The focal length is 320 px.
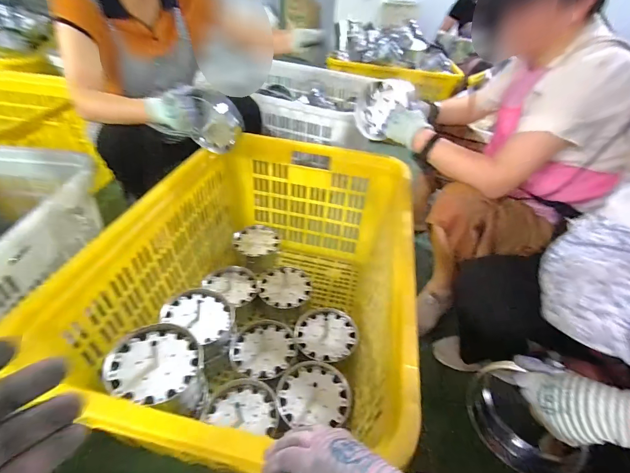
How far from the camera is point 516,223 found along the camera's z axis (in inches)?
30.00

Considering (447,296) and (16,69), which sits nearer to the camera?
(447,296)

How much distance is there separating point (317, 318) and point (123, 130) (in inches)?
31.87

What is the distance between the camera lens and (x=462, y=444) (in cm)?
85.1

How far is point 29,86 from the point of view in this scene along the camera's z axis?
141.8cm

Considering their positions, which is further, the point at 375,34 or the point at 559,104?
the point at 375,34

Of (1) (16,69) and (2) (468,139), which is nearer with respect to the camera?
(2) (468,139)

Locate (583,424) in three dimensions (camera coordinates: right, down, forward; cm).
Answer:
(33.8, 23.7, 39.7)

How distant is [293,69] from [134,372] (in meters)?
1.731

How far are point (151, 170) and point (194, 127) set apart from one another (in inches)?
12.92

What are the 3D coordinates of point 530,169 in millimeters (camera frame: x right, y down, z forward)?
(483, -151, 708)

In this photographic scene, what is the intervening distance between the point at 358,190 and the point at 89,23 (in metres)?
0.864

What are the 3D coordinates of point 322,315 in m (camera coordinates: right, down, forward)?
(0.021, 0.221, 0.887)

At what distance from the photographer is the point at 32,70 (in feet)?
4.943

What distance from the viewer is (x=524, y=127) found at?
2.370 ft

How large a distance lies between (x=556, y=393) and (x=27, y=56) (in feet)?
7.375

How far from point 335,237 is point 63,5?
3.190ft

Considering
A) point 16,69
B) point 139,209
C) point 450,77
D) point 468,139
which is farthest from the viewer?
point 450,77

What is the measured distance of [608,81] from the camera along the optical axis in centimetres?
62.7

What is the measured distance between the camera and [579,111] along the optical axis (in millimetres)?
663

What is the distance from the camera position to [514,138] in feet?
2.204

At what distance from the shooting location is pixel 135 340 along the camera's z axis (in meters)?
0.617

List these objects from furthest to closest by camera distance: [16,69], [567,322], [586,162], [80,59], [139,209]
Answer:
[16,69], [80,59], [586,162], [139,209], [567,322]
